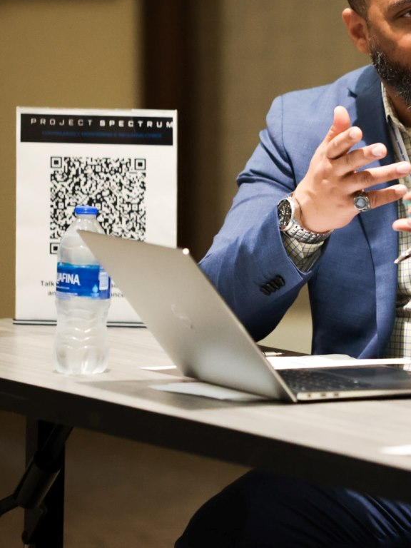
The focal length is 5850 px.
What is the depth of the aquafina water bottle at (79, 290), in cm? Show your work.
Edge pixels: (85, 205), (81, 375)
Real span ≈ 20.3 cm
Span in the image = √((85 - 81)² + (375 - 205)²) = 170 px
Depth = focal length · real span / span in the image = 5850 · 20.3 / 170 = 698.6 cm
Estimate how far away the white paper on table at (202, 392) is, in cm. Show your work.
Edge pixels: (163, 384), (263, 399)
Real span ≈ 11.7 cm
Span in the image = √((263 - 163)² + (399 - 384)²) = 101 px
Depth = focal length · real span / span in the image = 5850 · 11.7 / 101 = 677.7 cm
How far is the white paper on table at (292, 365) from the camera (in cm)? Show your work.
Edge pixels: (144, 366), (406, 358)
Real span ≈ 31.4 cm
Span in the image = √((406 - 144)² + (366 - 358)²) = 262 px
Depth = focal length · real span / span in the image = 5850 · 31.4 / 262 = 701.1 cm
